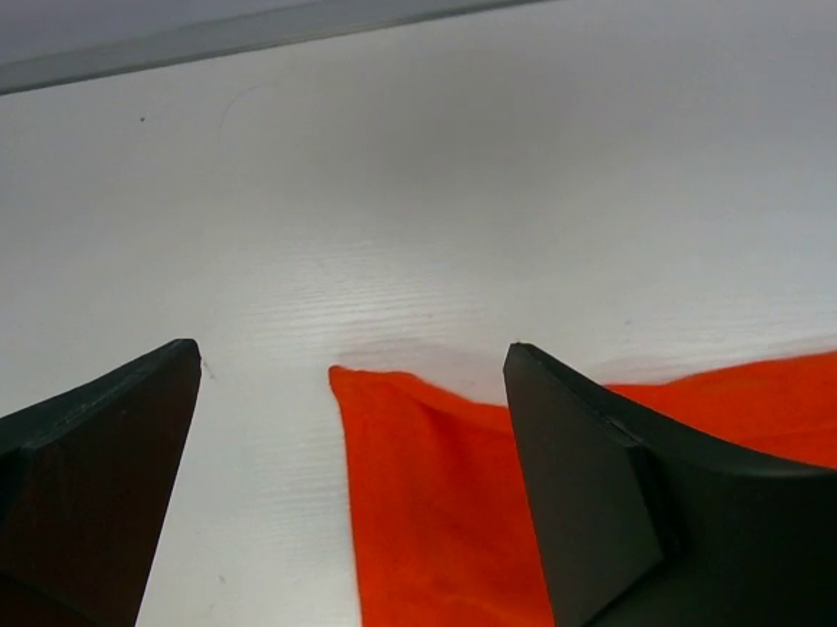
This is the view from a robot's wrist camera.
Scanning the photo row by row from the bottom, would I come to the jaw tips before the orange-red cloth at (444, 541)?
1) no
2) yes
1) no
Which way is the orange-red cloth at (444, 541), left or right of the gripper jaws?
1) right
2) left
1) right
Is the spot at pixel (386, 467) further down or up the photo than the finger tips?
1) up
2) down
2) down
